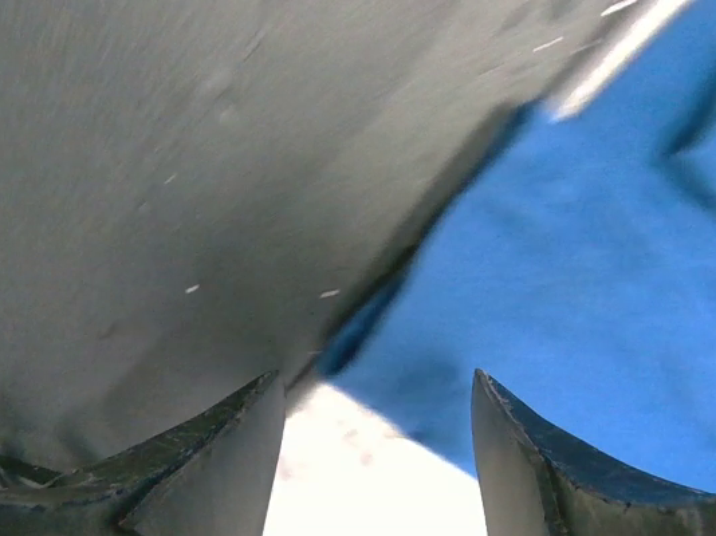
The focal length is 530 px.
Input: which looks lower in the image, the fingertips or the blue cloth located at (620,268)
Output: The fingertips.
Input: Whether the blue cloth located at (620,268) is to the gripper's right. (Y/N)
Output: Y.
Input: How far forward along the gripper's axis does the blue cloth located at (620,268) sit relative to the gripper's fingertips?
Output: 35 millimetres.
